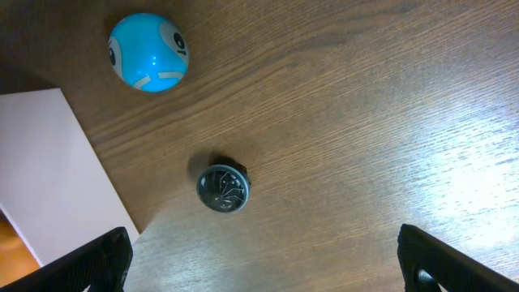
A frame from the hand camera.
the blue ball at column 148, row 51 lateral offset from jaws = left by 8.0 cm
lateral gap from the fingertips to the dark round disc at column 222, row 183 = left by 3.4 cm
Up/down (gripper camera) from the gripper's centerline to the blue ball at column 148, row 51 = up
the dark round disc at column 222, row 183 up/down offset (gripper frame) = down by 6.7 cm
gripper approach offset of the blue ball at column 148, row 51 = 12.9 cm
